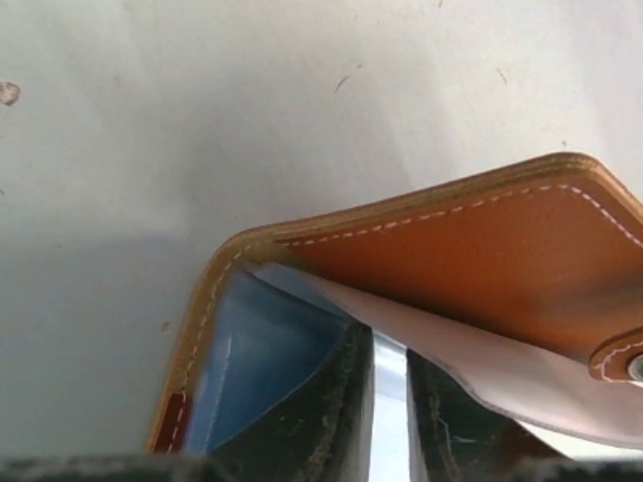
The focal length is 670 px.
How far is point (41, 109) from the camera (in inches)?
4.48

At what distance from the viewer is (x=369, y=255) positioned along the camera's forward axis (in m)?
0.112

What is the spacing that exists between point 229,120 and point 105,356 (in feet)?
0.169

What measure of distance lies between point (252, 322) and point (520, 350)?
53 mm

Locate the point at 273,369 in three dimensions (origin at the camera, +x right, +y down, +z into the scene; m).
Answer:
(-0.009, 0.026, 0.135)

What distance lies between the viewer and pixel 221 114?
5.38 inches

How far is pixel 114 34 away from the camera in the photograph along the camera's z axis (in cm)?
12.3

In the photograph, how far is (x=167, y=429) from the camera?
12.3 centimetres

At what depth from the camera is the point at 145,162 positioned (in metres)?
0.125

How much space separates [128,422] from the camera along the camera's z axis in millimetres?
120

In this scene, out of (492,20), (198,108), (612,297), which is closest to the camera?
(612,297)

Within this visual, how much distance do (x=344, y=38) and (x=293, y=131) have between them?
3.0cm

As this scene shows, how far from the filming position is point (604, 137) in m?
0.252

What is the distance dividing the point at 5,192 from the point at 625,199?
93mm

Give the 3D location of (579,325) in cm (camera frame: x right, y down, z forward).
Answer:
(4.9, 1.6, 12.0)

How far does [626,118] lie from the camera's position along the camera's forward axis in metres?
0.266

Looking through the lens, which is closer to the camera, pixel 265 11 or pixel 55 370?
pixel 55 370

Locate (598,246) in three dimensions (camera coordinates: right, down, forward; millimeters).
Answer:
(42, 1, 97)

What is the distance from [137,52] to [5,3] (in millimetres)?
22

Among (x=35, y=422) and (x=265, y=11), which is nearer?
(x=35, y=422)

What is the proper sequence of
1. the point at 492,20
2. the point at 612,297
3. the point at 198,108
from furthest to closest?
the point at 492,20, the point at 198,108, the point at 612,297

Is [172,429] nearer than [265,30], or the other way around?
[172,429]

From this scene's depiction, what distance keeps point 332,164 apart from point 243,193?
0.086ft
